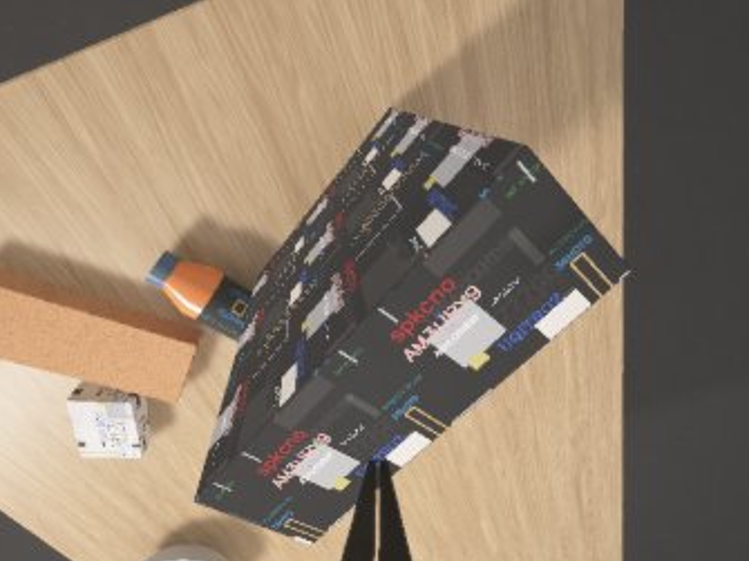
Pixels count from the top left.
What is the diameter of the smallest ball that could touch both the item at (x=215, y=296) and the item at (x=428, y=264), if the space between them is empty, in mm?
8

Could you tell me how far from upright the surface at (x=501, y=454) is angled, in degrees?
90

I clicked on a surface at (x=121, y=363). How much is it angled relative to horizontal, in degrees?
0

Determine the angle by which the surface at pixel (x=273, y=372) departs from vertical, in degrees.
0

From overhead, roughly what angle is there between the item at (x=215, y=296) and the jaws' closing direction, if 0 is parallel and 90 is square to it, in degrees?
40

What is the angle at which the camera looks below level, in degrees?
64

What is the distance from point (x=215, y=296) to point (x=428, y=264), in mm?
244

